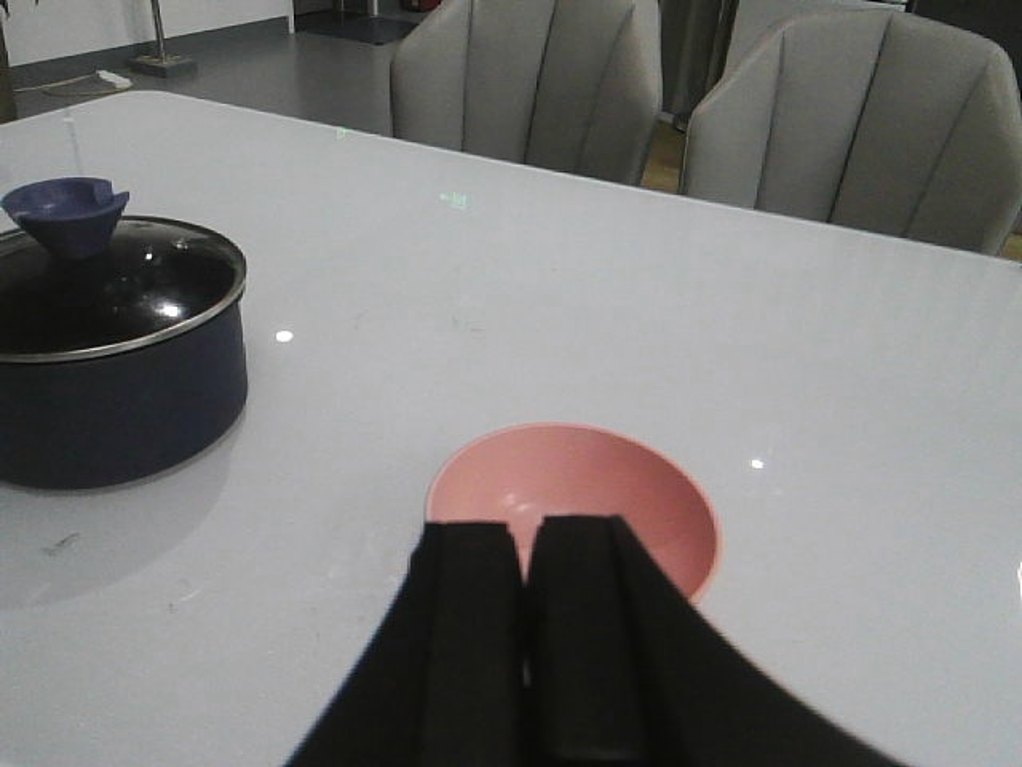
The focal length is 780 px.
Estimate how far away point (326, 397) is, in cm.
51.3
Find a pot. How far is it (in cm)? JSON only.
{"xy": [128, 408], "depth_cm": 40.2}
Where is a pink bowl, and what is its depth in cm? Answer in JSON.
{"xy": [639, 488], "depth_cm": 39.9}
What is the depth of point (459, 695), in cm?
7.4
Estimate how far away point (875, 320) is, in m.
0.666
